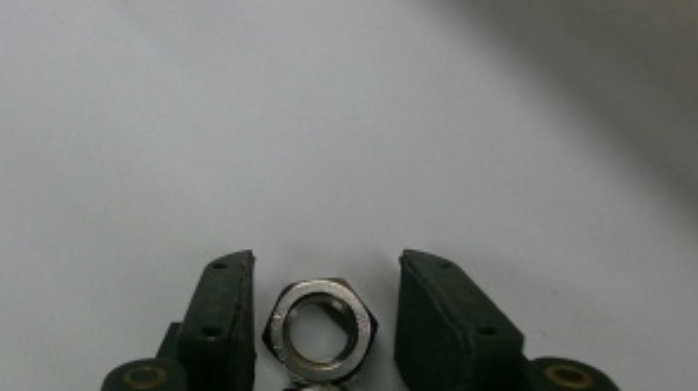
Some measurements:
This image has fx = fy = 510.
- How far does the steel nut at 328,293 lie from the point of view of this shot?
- 3.8 in
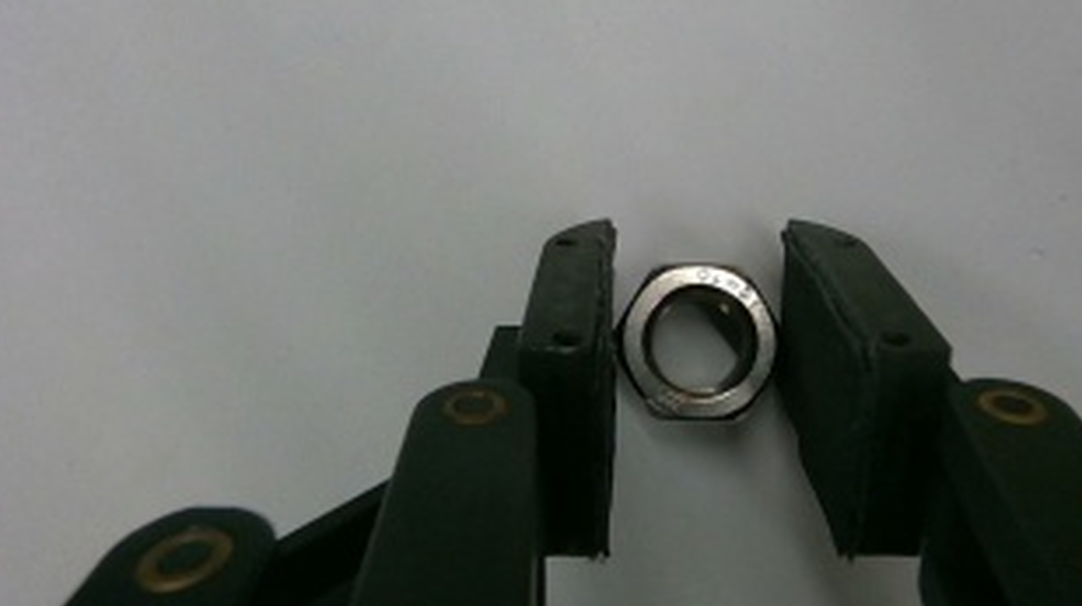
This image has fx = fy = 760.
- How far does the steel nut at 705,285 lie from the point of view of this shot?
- 3.3 in
